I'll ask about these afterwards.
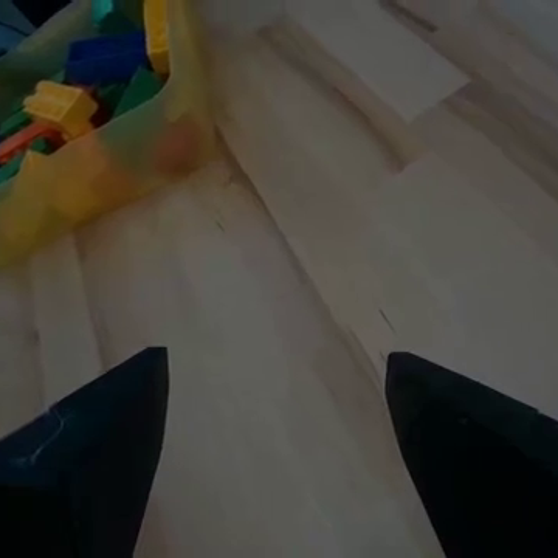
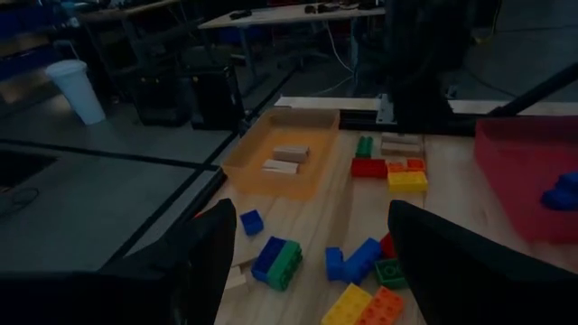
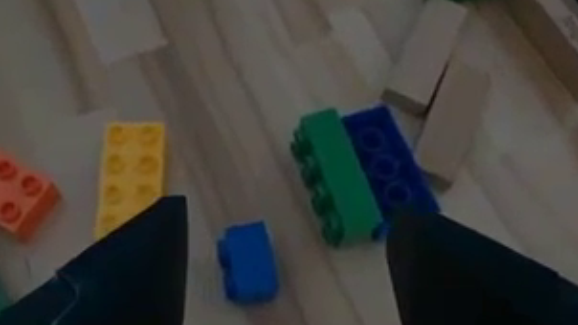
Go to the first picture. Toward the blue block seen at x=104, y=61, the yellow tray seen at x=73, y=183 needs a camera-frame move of 0.5 inches right, 4.0 inches up and 1.3 inches forward.
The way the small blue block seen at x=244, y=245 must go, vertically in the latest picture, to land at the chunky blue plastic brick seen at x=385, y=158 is up.
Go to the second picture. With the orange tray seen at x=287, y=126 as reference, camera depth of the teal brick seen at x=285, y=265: closer.
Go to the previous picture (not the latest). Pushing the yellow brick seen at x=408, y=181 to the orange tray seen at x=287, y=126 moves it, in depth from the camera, farther
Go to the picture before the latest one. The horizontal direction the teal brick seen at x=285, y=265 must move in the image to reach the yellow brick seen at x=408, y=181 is right.
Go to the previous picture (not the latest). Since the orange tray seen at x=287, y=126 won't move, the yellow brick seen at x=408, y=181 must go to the left in the image to meet it.
